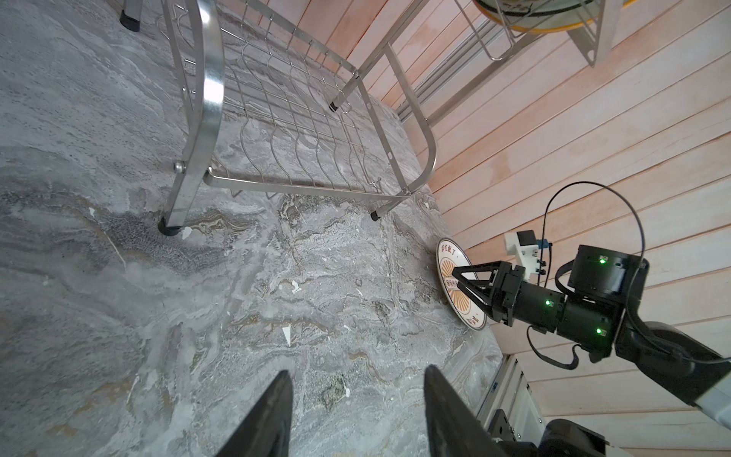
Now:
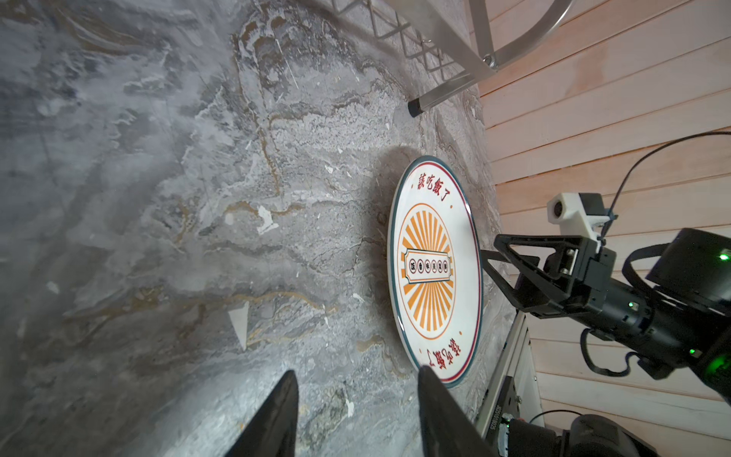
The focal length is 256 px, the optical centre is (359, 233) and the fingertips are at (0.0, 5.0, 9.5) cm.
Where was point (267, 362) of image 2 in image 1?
[300, 354]
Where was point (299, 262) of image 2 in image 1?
[312, 306]
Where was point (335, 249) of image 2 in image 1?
[331, 300]
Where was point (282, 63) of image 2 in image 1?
[298, 215]
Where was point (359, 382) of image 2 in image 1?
[352, 377]
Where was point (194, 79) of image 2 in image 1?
[265, 232]
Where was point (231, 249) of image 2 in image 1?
[282, 300]
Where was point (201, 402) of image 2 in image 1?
[274, 366]
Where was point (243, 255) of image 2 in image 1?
[287, 302]
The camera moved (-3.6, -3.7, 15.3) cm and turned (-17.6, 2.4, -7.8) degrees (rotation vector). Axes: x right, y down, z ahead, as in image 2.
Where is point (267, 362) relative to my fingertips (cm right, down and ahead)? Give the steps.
Same point in image 1: (300, 354)
Lens distortion: small
Without the rotation = (300, 354) rotated by (17.6, -2.4, 7.8) degrees = (284, 260)
Parallax in y = 260 − 362 = -102 px
Pixels from centre = 260 − 233 = 27 px
Depth = (focal length × move down − pixels from centre × move ahead) / parallax = (256 × (-3.7) − 27 × 15.3) / (-102) = (-947.2 − 413.1) / (-102) = -1360.3 / (-102) = 13.3 cm
Right of the camera ≈ -4.8 cm
Down from the camera ≈ 6.2 cm
From the fingertips = (right, down, depth) − fingertips = (-4.8, 6.2, 13.3) − (0.0, 5.0, 9.5) = (-4.8, 1.2, 3.8) cm
Between the fingers? no
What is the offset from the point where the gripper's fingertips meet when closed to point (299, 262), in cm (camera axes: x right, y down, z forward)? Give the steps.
Same point in image 1: (312, 306)
Lens distortion: small, but non-square pixels can throw off triangulation
Estimated depth ≈ 14.6 cm
Right of the camera = (x − centre x) × depth / focal length = (299 − 359) × 14.6 / 256 = -3.4 cm
Down from the camera = (y − centre y) × depth / focal length = (262 − 233) × 14.6 / 256 = 1.7 cm
From the fingertips = (right, down, depth) − fingertips = (-3.4, 1.7, 14.6) − (0.0, 5.0, 9.5) = (-3.4, -3.3, 5.1) cm
Between the fingers? no
